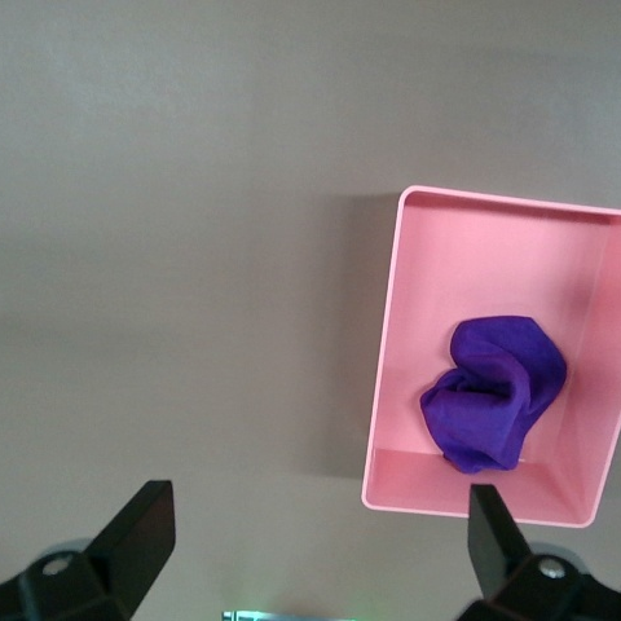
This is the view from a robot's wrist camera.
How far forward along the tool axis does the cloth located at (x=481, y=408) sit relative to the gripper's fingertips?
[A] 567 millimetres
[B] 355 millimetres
B
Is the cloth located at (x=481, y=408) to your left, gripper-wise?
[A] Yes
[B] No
B
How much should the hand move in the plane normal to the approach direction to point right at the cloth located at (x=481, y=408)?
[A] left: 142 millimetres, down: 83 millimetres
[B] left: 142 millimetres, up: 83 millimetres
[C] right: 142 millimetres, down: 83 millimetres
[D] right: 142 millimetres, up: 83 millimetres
C
